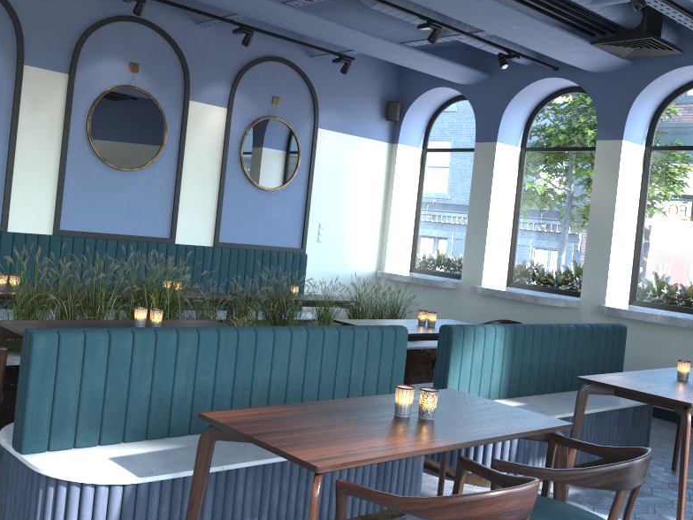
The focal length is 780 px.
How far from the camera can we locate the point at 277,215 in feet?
30.2

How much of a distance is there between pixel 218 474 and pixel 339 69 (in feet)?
23.3

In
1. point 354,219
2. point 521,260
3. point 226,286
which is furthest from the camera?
point 354,219

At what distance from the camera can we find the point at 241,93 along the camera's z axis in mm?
8711

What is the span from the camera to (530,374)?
5.52 metres

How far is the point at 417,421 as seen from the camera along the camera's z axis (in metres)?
3.14

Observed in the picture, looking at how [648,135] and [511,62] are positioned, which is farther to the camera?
[511,62]

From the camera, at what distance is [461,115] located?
33.2ft

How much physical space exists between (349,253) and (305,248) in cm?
75

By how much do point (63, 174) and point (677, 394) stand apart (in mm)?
5700

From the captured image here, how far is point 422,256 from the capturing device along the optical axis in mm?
10520

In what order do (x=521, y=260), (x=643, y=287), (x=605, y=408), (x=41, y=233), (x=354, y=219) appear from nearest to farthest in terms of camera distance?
1. (x=605, y=408)
2. (x=41, y=233)
3. (x=643, y=287)
4. (x=521, y=260)
5. (x=354, y=219)

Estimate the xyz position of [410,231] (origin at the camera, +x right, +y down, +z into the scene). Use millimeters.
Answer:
(868, -390, 10590)

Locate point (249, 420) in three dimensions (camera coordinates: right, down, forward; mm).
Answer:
(-354, 586, 2893)

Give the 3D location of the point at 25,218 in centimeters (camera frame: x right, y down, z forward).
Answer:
(-297, -38, 729)

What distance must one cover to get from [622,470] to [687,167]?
19.6ft

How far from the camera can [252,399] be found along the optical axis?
3924 millimetres

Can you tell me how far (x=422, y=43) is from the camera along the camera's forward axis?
26.6ft

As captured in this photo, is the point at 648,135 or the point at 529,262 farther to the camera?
the point at 529,262

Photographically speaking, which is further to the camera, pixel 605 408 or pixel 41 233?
pixel 41 233

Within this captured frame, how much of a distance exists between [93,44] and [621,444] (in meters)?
5.89

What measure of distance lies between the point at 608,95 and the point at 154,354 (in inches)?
241

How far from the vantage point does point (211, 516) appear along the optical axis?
336 centimetres
